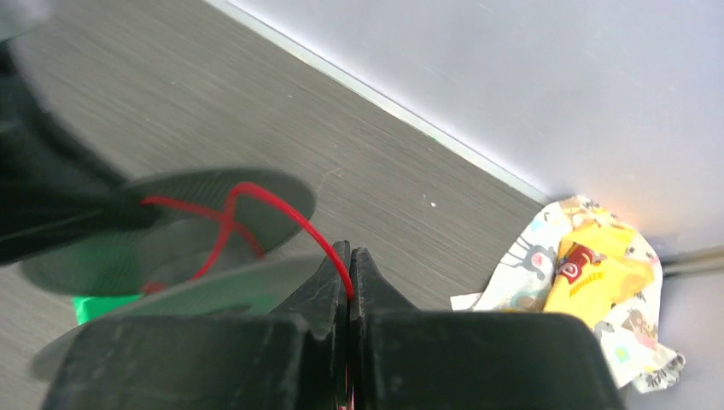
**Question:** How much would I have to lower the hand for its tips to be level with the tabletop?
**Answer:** 36.9 centimetres

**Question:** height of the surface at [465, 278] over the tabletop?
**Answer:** 0.0 centimetres

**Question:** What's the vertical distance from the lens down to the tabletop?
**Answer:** 51.3 centimetres

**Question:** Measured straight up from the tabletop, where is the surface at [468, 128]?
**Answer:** 2.2 centimetres

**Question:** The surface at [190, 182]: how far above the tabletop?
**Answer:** 30.4 centimetres

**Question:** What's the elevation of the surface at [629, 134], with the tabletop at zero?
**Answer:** 17.4 centimetres

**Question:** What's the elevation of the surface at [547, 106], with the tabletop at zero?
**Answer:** 14.4 centimetres

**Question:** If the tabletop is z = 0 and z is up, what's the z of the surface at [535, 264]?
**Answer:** 2.9 centimetres

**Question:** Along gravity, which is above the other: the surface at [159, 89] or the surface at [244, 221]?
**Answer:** the surface at [244, 221]

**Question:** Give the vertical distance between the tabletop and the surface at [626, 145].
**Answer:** 15.8 centimetres

